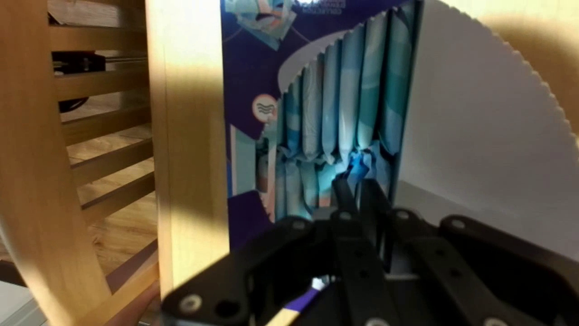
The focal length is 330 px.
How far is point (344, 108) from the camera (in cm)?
17.0
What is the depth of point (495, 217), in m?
0.162
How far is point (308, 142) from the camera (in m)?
0.180
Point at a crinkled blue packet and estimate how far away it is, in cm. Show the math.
Position in the image: (312, 80)
Edges: (310, 160), (313, 61)
Span in the image = √((313 − 310)² + (160 − 61)²) = 99 px
True span ≈ 5.3 cm
Distance = focal length × true span ÷ span in the image = 330 × 5.3 ÷ 99 = 17.7 cm
